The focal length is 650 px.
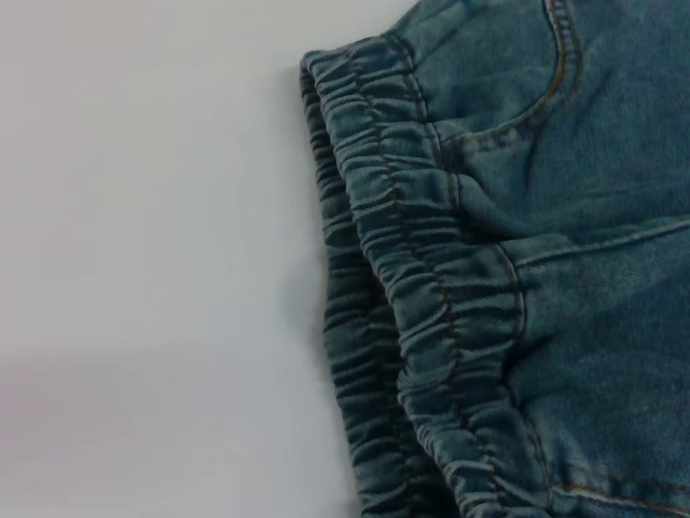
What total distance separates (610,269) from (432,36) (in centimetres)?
13.7

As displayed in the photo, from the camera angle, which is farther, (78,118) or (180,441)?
(78,118)

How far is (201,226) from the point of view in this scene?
10.90 inches

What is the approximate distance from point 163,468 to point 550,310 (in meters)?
0.15

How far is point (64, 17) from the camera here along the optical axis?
326mm

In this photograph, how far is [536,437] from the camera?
23.3 centimetres

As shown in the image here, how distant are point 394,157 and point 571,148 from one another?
80 millimetres

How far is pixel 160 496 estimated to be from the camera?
23.3cm

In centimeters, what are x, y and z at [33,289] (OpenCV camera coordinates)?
(-12.2, 1.1, 26.7)

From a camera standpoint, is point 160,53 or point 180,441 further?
point 160,53

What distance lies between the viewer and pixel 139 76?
31.0 centimetres

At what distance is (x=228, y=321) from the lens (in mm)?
259

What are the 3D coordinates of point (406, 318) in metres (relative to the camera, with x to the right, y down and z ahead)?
(0.025, 0.020, 0.234)

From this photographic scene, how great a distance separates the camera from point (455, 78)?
30.0 centimetres

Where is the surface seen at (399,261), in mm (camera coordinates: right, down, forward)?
(23, 0, 249)

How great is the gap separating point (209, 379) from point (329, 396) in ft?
0.15

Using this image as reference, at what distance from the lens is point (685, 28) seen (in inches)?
12.48

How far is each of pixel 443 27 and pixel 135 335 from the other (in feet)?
0.65

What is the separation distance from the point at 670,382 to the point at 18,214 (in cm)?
26.7

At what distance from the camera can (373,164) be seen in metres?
0.27

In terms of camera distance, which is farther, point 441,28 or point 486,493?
point 441,28
